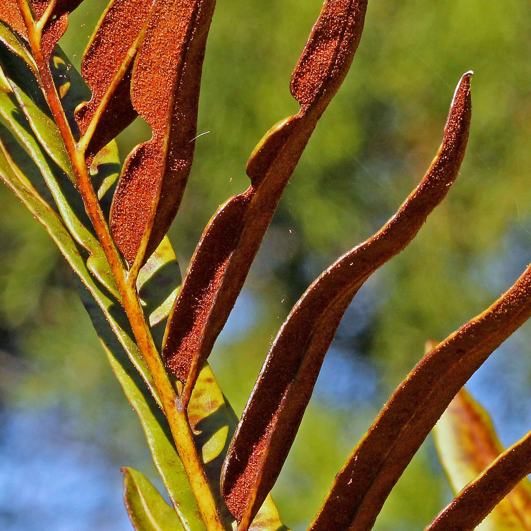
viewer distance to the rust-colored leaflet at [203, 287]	11.0 inches
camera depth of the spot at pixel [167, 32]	10.2 inches
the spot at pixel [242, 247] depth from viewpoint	10.7 inches
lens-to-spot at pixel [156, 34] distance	10.3 inches
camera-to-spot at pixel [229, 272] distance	10.7 inches
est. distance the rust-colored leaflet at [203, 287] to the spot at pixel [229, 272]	0.4 inches
